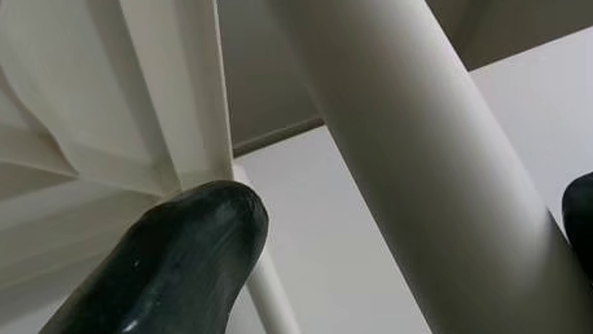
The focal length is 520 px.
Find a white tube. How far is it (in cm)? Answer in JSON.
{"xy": [514, 313], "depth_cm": 7.5}
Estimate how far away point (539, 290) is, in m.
0.076
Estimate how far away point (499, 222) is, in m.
0.078
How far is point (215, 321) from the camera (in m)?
0.079
